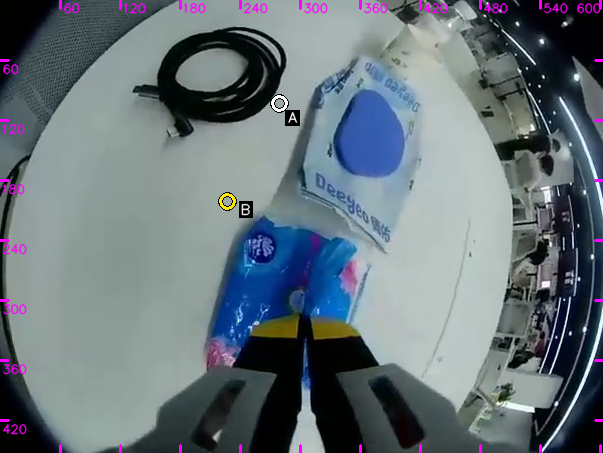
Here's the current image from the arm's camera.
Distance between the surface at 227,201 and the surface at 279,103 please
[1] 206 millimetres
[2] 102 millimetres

[2] 102 millimetres

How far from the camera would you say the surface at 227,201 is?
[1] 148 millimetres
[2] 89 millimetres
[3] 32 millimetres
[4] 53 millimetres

[1] 148 millimetres

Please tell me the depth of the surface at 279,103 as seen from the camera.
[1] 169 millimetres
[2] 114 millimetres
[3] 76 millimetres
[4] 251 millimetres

[1] 169 millimetres

